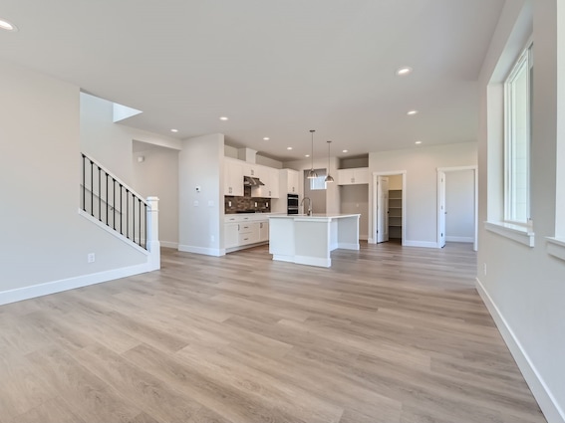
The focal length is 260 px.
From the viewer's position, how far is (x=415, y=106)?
4.32m

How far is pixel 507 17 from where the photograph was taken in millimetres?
2108

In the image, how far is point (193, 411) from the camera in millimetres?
1337

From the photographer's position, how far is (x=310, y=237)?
4.80m

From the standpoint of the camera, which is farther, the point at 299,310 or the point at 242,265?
the point at 242,265

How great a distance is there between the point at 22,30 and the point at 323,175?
7.36m

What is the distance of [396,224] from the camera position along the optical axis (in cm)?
907

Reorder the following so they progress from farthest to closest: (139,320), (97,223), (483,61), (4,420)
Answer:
1. (97,223)
2. (483,61)
3. (139,320)
4. (4,420)

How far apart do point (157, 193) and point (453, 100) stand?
677 centimetres

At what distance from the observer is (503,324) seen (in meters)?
2.19

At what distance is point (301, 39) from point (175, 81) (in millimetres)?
1770

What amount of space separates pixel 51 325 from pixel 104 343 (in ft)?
2.51

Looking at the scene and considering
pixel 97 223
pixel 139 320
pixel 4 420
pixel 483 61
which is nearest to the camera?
pixel 4 420

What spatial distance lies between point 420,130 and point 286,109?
3185 mm

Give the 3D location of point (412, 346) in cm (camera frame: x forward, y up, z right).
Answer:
(203, -105, 99)

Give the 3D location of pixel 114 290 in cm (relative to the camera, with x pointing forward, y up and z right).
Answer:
(329, -105, -224)

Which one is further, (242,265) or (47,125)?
(242,265)

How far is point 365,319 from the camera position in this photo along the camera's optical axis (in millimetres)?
2502

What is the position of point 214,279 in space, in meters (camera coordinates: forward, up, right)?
(3.85, -1.03, -1.04)

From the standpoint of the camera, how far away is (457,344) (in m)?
2.07

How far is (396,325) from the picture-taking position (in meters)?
2.39

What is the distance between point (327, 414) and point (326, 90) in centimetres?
363

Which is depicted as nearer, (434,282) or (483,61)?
(483,61)
